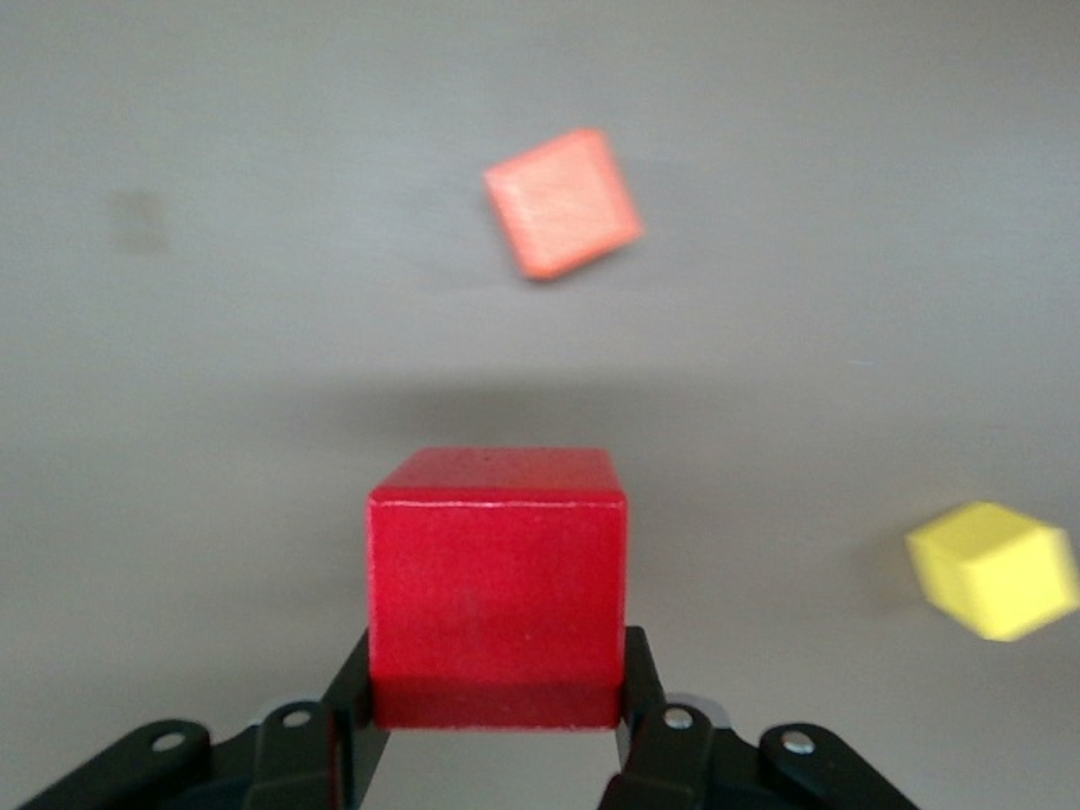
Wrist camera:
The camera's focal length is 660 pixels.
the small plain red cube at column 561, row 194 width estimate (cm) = 5.6
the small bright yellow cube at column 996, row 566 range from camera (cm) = 34.1
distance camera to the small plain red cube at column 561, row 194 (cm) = 27.8
